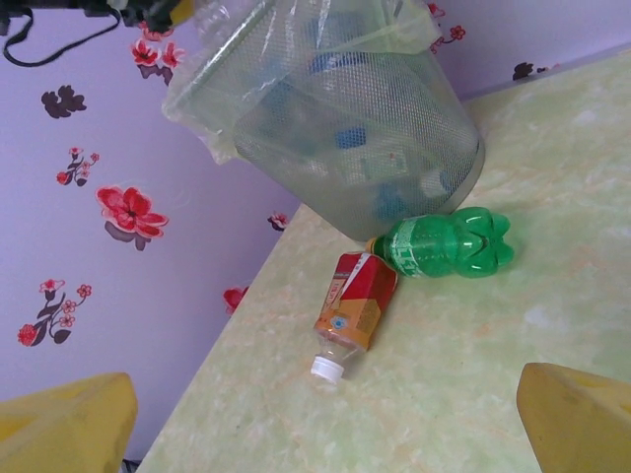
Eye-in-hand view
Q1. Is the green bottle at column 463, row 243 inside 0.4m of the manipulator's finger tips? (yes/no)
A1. yes

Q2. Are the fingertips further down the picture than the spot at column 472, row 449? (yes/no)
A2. no

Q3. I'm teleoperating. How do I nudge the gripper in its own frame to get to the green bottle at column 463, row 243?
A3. 0.120m to the right, 0.067m down, 0.219m forward

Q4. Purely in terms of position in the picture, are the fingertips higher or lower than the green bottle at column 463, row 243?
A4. lower

